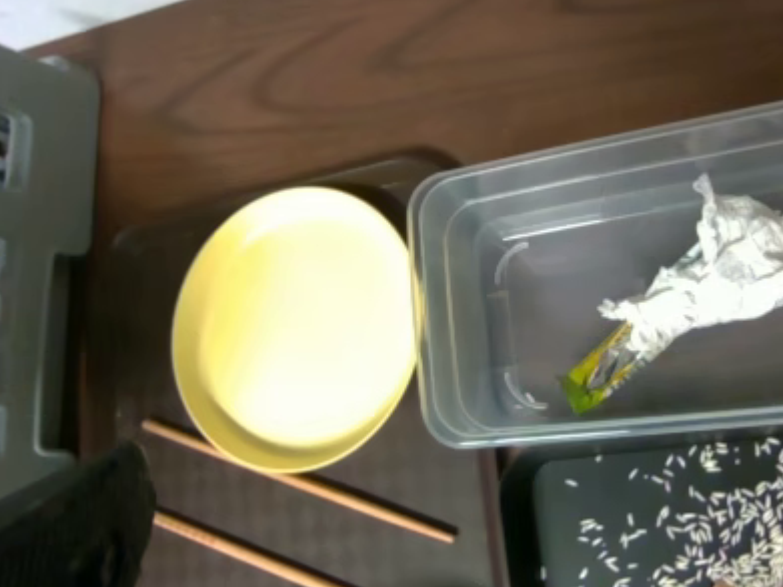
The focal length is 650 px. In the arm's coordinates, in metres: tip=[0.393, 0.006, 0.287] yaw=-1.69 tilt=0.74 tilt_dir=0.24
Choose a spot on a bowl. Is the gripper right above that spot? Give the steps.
Bowl: at (295, 341)
Where the gripper would land: (626, 448)
Gap right in the picture ≈ -0.214 m
Gap up in the picture ≈ 0.067 m
Picture right, in the arm's axes = (cos(yaw), sin(yaw)) = (cos(-1.69), sin(-1.69)) = (-0.119, -0.993)
Picture up, in the arm's axes = (-sin(yaw), cos(yaw)) = (0.993, -0.119)
Move = gap right × picture right + gap up × picture up = -0.214 × (-0.119, -0.993) + 0.067 × (0.993, -0.119) = (0.092, 0.205) m
Goal = tip + move = (0.393, 0.006) + (0.092, 0.205) = (0.485, 0.211) m
Distance to move = √(0.092² + 0.205²) = 0.225 m
Lined up (within 0.02 m)? 0.225 ≥ 0.02, so no
